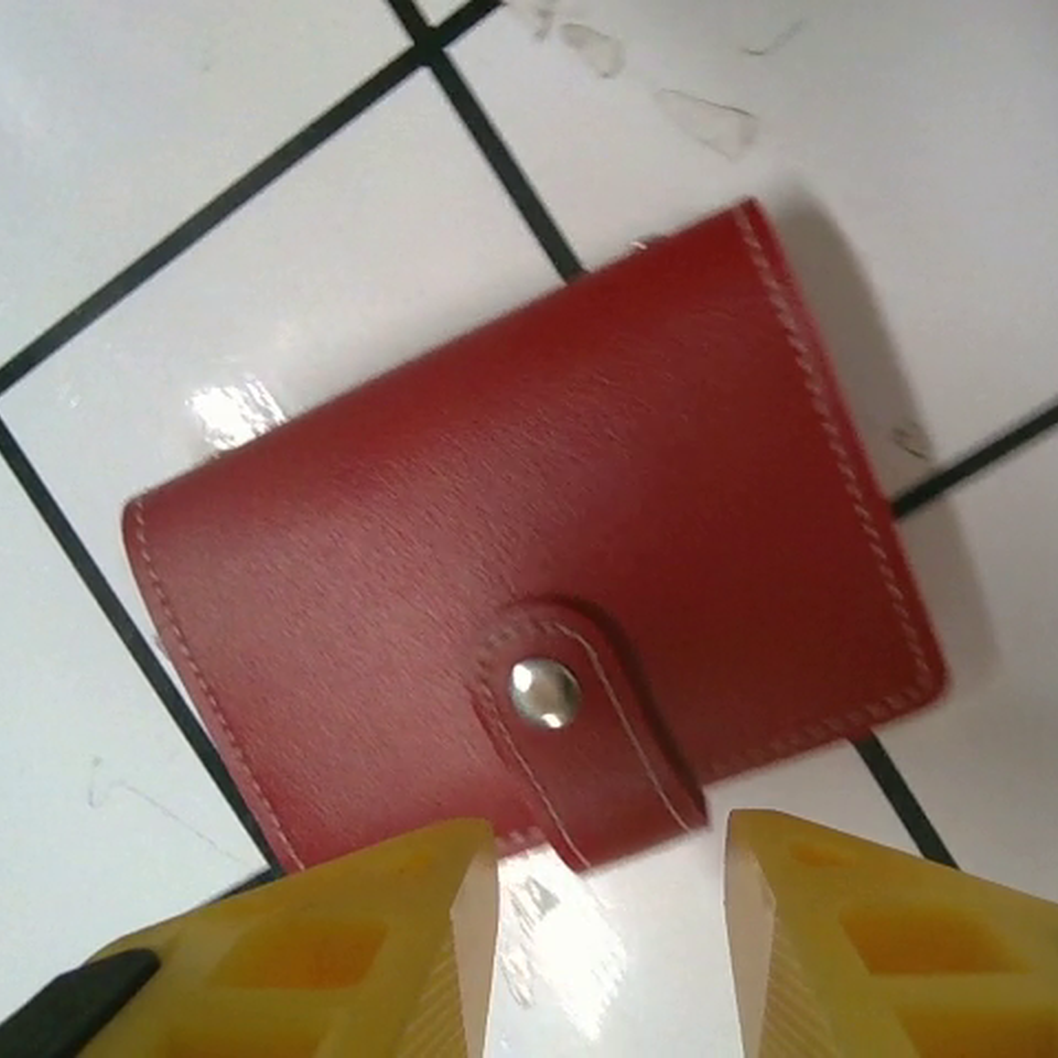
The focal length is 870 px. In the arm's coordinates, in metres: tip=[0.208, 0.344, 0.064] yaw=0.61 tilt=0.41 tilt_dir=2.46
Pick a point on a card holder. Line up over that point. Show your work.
Card holder: at (549, 598)
Going straight down, the gripper lands at: (632, 769)
Error right in the picture ≈ -0.011 m
Error up in the picture ≈ 0.024 m
Picture right, in the arm's axes = (cos(yaw), sin(yaw)) = (cos(0.61), sin(0.61)) = (0.820, 0.573)
Picture up, in the arm's axes = (-sin(yaw), cos(yaw)) = (-0.573, 0.820)
Move = error right × picture right + error up × picture up = -0.011 × (0.820, 0.573) + 0.024 × (-0.573, 0.820) = (-0.023, 0.013) m
Goal = tip + move = (0.208, 0.344) + (-0.023, 0.013) = (0.185, 0.357) m
Length of the move = √((-0.023)² + 0.013²) = 0.026 m
Already lined up (within 0.02 m)? 0.026 ≥ 0.02, so no
